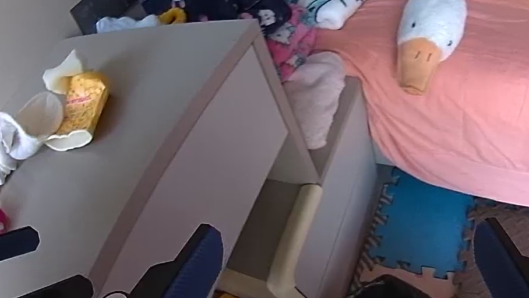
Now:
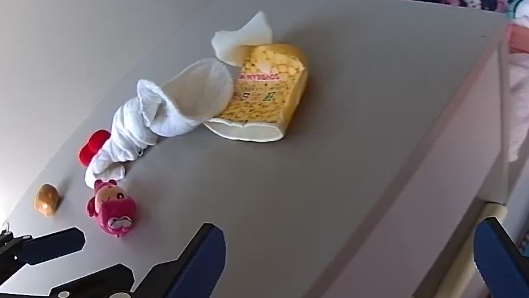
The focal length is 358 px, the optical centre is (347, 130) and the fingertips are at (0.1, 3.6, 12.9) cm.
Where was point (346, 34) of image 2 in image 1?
[144, 56]
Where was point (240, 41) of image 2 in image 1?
[61, 74]
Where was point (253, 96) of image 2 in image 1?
[76, 115]
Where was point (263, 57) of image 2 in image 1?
[78, 84]
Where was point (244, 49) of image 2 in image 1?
[65, 79]
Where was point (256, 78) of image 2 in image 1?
[76, 101]
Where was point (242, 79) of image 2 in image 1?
[68, 104]
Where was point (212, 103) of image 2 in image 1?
[50, 126]
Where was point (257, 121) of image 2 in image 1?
[76, 130]
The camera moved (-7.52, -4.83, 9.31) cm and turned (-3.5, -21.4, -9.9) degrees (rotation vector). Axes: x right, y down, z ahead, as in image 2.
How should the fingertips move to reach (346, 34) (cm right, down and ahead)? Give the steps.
Match in image 1: (144, 56)
Lens distortion: too large to triangulate
Estimated depth ≈ 34.5 cm
Right of the camera ≈ -0.1 cm
Down from the camera ≈ -9.5 cm
From the fingertips = (right, down, depth) − fingertips = (-0.1, -9.5, 34.5) − (0.1, 3.6, 12.9) = (-0.2, -13.1, 21.6) cm
Between the fingers? no
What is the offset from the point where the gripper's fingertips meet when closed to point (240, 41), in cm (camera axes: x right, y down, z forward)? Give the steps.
Match in image 1: (61, 74)
Lens distortion: too large to triangulate
Estimated depth ≈ 26.6 cm
Right of the camera ≈ -8.4 cm
Down from the camera ≈ -7.0 cm
From the fingertips = (right, down, depth) − fingertips = (-8.4, -7.0, 26.6) − (0.1, 3.6, 12.9) = (-8.5, -10.6, 13.7) cm
Between the fingers? no
